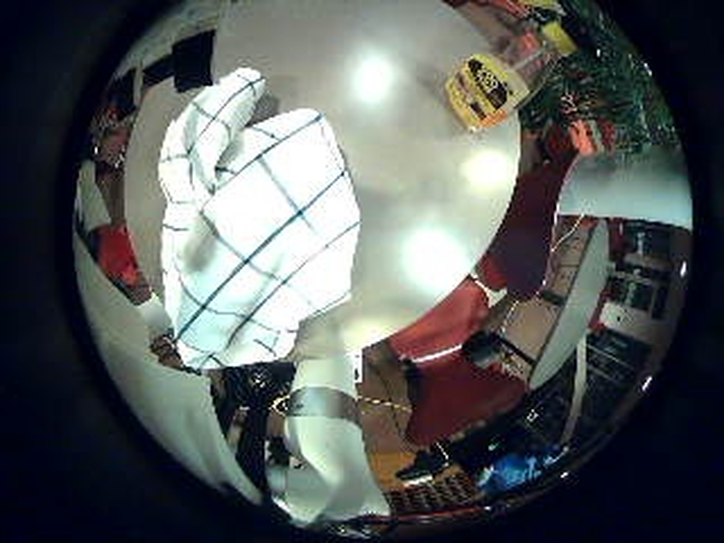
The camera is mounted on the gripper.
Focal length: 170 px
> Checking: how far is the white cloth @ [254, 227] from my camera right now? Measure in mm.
105 millimetres.
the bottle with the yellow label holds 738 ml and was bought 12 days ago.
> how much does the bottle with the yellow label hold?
it holds 738 ml.
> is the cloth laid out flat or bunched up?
it's bunched up and loosely folded over, not laid out flat.
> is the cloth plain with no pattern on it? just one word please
no
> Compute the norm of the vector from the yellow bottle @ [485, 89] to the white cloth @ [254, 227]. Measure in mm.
277 millimetres.
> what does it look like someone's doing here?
it looks like a checked cloth is being handled on a table, maybe to fold it or wipe the surface.
